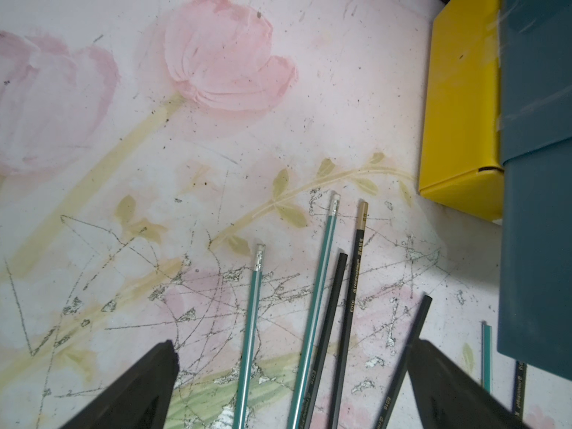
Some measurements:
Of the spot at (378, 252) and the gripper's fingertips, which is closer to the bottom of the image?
The gripper's fingertips are closer to the bottom edge than the spot at (378, 252).
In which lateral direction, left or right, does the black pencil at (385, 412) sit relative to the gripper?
Right, no doubt.
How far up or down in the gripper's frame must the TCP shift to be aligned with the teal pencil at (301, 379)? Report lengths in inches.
In the gripper frame, the vertical correction needed to align with the teal pencil at (301, 379) is 3.9 in down.
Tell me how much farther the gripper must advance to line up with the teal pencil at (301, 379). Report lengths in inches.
2.1 in or so.
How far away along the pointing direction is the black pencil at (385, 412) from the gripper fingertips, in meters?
0.049 m.
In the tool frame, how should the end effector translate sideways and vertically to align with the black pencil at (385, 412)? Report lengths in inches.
The sideways and vertical offset from the gripper's axis to the black pencil at (385, 412) is 2.9 in to the right and 5.3 in down.
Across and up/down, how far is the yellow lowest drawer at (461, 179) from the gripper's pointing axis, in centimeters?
The gripper should go 13.7 cm to the right and 2.2 cm up.
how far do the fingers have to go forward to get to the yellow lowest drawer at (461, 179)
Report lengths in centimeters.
12.9 cm ahead.
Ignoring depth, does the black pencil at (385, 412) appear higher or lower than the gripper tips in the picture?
In the picture, the black pencil at (385, 412) appears lower than the gripper tips.
